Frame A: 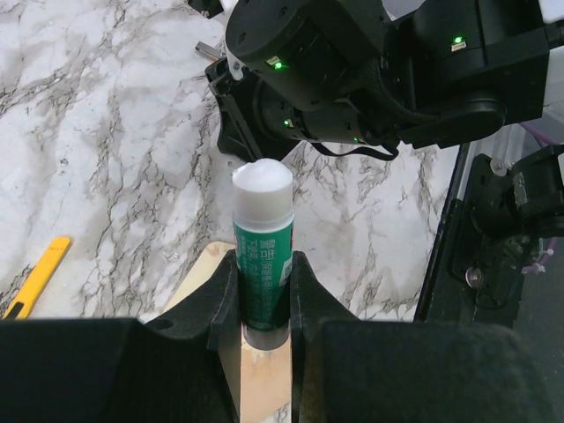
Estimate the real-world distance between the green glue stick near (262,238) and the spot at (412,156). roughly 0.430 metres
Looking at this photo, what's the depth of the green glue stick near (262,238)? roughly 0.099 metres
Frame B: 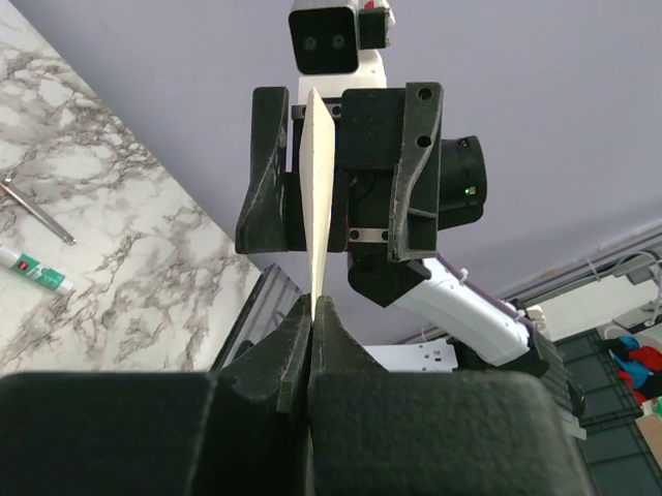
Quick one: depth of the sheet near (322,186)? roughly 0.138 metres
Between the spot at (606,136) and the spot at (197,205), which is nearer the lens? the spot at (606,136)
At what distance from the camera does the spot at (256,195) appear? roughly 0.196 metres
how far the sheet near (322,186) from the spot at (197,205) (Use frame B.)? roughly 0.657 metres
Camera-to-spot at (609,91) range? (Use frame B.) roughly 0.570 metres
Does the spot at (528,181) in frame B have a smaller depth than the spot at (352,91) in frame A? nope
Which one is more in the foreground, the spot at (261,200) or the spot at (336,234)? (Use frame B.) the spot at (261,200)
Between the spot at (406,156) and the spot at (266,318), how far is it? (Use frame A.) roughly 0.412 metres
